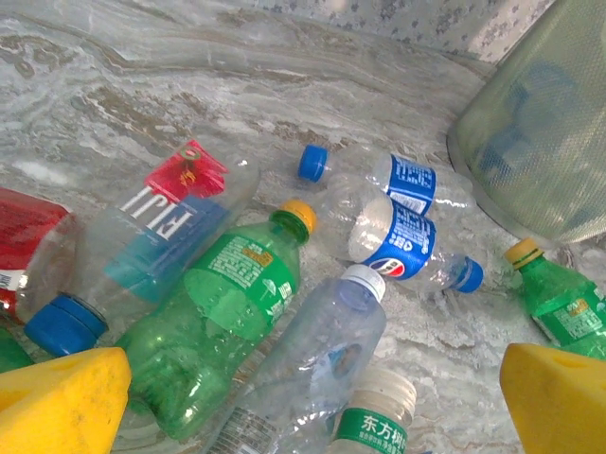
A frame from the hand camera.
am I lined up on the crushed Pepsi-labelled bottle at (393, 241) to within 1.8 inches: No.
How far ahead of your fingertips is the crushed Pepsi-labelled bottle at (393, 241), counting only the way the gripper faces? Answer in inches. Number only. 6.7
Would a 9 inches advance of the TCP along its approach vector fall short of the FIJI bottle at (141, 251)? No.
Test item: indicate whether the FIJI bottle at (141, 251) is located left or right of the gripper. left
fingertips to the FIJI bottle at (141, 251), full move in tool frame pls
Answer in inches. 3.5 left, 0.9 down and 3.9 forward
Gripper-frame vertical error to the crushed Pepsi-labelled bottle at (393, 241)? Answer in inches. 2.1 down
